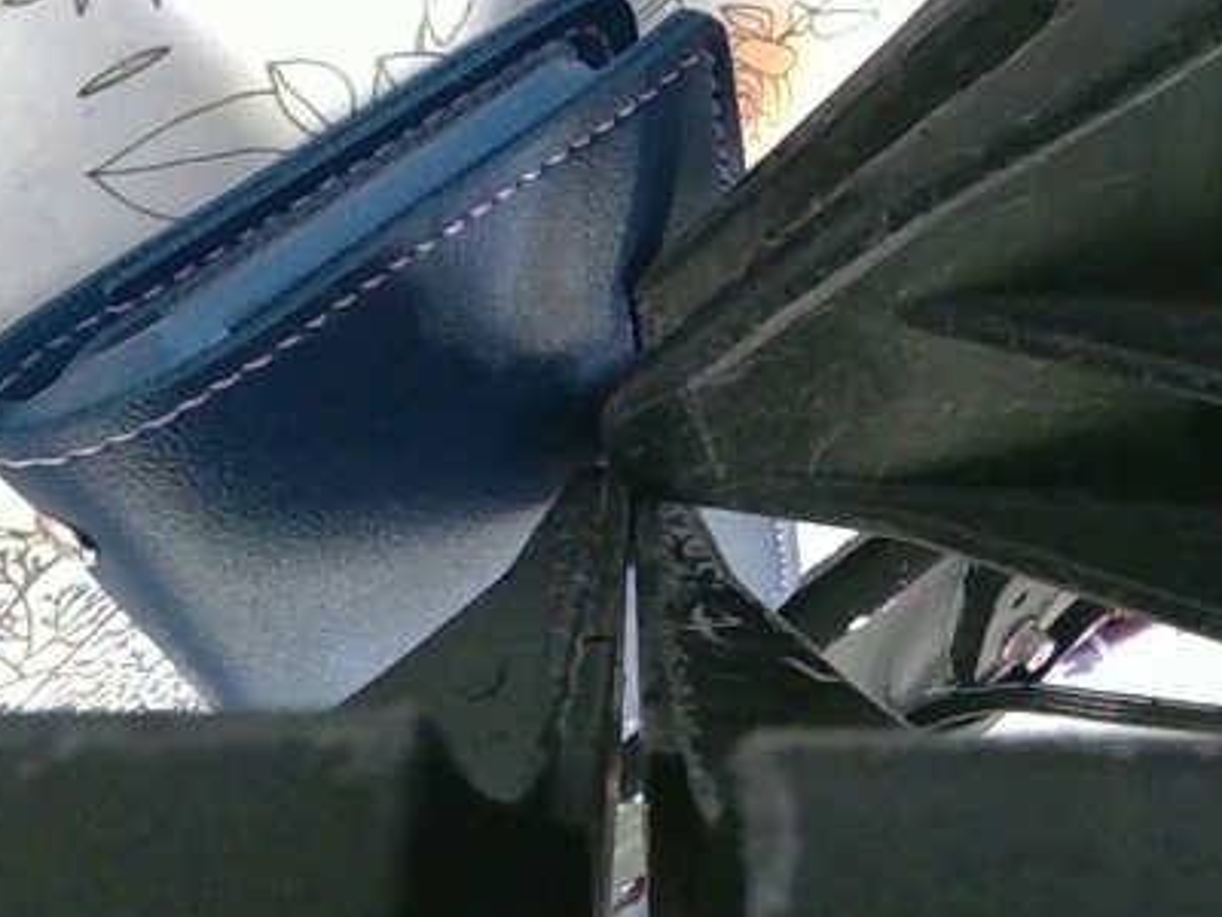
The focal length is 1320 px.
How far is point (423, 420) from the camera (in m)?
0.13
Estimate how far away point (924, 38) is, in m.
0.12
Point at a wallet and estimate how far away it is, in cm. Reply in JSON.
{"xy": [291, 408], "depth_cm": 11.5}
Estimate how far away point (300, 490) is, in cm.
12.2
